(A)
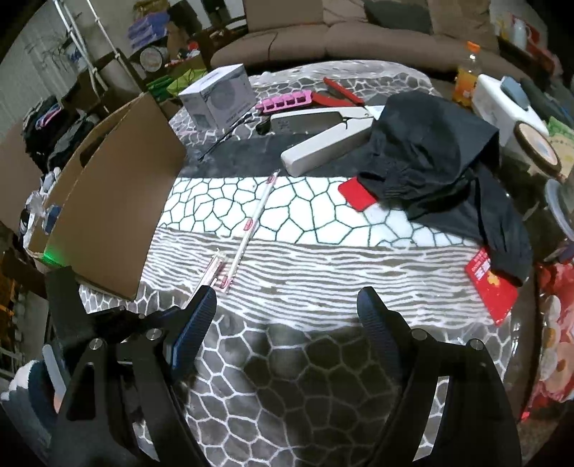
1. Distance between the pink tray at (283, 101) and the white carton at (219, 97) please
11.8 cm
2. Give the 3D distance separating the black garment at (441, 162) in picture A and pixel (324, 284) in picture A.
17.9 cm
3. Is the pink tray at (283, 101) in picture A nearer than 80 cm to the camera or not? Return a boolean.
true
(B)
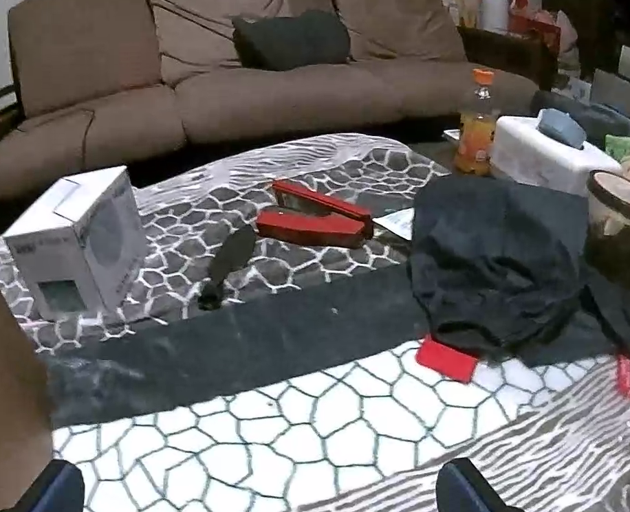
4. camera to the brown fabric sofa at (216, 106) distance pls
104.7 cm
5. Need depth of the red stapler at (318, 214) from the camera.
44.9 cm
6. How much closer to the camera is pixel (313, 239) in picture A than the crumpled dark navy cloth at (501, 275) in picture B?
9.3 cm
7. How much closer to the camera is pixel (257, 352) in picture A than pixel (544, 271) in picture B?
11.5 cm
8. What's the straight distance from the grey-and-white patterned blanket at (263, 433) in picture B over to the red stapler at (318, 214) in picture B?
25.4 cm
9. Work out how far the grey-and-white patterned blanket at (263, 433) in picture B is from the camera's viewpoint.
25.2 cm
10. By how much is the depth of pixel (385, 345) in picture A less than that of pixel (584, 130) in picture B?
60.4 cm
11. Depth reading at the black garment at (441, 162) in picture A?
18.2 cm
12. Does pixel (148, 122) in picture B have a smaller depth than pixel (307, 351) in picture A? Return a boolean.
false
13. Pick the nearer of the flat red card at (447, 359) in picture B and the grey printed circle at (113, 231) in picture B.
the flat red card
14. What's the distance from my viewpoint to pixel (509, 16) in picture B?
173.1 cm
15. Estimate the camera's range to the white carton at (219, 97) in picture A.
33.6 cm
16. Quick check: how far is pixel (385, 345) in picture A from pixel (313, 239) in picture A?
16.7 cm
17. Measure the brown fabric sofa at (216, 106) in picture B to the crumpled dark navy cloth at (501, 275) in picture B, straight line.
91.6 cm
